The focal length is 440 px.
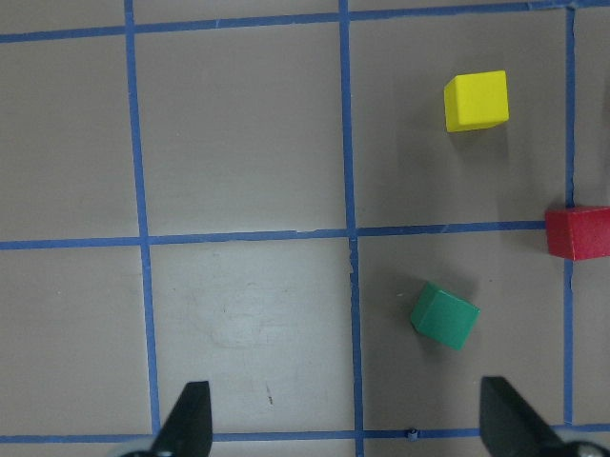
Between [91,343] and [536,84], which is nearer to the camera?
[536,84]

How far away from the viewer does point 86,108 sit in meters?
0.502

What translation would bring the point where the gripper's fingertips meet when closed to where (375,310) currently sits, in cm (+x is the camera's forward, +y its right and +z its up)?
(34.7, 6.5, -3.5)

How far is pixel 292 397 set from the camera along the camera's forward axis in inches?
20.41

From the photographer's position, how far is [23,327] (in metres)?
0.524

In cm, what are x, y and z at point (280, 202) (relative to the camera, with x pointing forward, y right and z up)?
(50.2, -3.0, 3.2)

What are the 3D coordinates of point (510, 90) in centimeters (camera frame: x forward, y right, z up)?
(48.4, 22.2, 15.3)

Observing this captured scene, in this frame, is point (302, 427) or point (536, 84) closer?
point (536, 84)

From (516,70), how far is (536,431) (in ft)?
1.529

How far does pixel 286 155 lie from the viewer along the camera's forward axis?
498 millimetres

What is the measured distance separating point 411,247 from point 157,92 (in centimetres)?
33.5

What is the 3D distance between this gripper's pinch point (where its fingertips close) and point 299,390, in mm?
381

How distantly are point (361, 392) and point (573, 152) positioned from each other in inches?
14.16

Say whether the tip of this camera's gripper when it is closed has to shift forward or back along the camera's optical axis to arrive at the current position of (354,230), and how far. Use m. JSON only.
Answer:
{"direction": "forward", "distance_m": 0.341}

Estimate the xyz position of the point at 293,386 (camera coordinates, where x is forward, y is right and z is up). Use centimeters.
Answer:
(51.7, -1.7, -18.3)

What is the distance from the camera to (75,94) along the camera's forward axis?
0.502 metres

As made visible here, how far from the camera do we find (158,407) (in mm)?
525

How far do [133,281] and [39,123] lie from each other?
8.30 inches

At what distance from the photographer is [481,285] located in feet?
1.642

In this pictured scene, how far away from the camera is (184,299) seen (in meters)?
0.514

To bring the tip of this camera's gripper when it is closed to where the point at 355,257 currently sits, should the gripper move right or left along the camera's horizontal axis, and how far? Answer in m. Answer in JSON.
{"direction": "right", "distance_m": 0.042}

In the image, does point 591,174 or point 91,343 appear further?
point 91,343

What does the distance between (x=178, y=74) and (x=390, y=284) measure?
336mm

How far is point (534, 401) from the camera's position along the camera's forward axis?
1.666ft

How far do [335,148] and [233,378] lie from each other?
293mm
